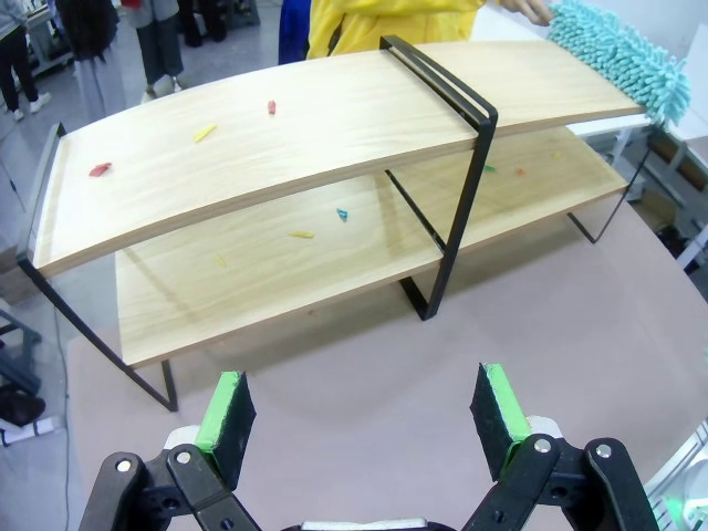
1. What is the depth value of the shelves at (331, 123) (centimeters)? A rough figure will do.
about 34 cm
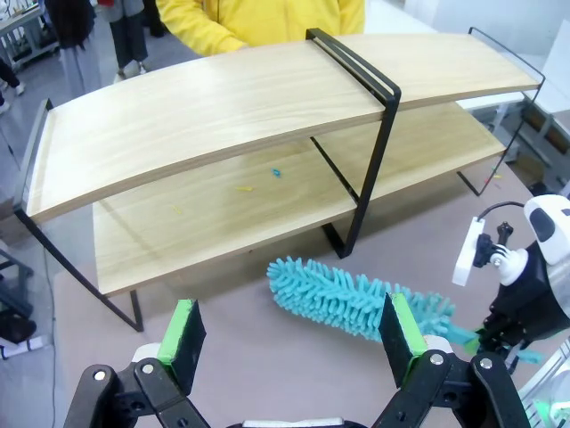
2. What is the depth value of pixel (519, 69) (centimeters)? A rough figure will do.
about 46 cm
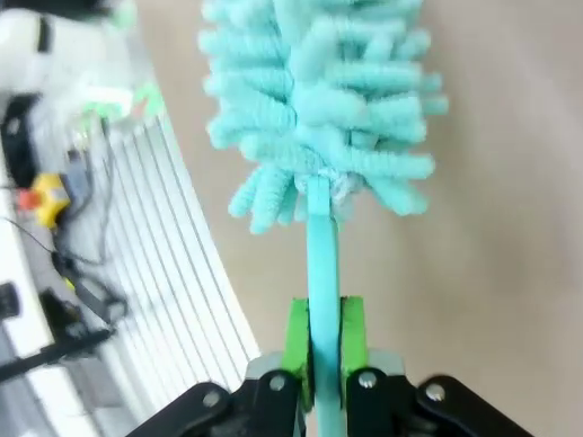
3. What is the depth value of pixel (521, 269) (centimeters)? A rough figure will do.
about 26 cm
